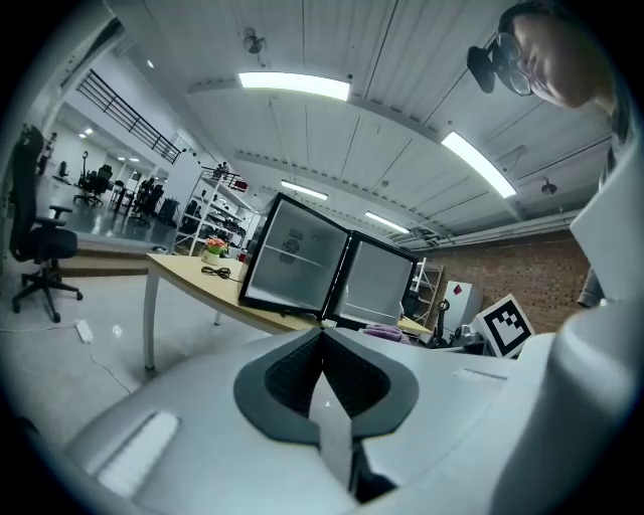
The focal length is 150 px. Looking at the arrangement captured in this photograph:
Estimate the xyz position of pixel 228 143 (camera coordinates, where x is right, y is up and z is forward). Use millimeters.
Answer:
(-2136, 2592, 2706)

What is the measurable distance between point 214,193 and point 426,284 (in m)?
5.206

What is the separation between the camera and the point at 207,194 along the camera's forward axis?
2.713 metres

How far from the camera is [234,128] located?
7.171 feet

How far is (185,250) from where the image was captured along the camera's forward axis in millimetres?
2523

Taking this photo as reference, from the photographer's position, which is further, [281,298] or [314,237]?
[314,237]

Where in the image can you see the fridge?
(297, 263)

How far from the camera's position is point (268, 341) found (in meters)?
0.083

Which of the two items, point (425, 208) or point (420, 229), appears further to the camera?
point (420, 229)

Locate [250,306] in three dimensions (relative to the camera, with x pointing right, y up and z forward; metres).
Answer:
(-0.301, -0.214, 0.588)

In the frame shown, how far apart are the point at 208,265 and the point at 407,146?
2600 mm

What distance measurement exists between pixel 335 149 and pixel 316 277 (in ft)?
7.760

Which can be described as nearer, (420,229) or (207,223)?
(207,223)

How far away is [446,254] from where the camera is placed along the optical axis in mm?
3312

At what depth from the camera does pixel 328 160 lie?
101.99 inches

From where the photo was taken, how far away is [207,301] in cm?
53.0

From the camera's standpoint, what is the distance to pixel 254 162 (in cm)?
308.3

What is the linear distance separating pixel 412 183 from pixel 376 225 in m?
2.187
